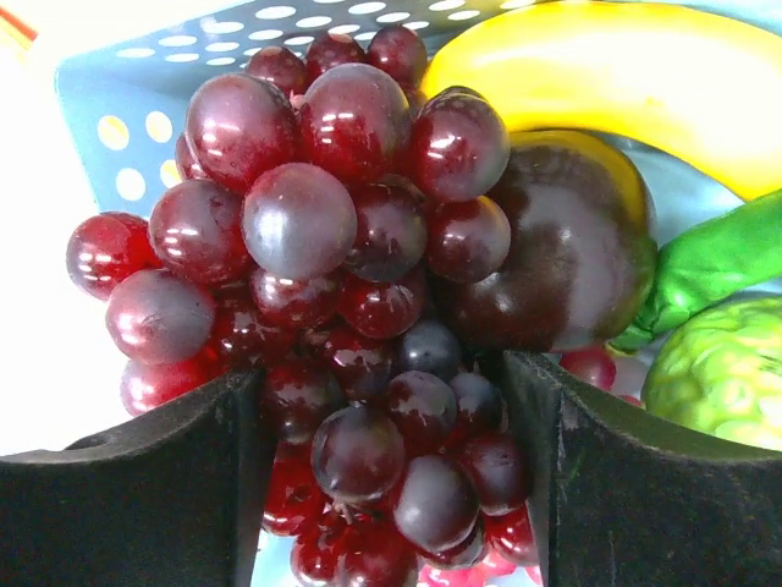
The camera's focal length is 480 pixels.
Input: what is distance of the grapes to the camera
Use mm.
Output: 85 millimetres
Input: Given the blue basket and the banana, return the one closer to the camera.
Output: the banana
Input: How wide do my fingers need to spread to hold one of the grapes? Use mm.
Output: 20 millimetres
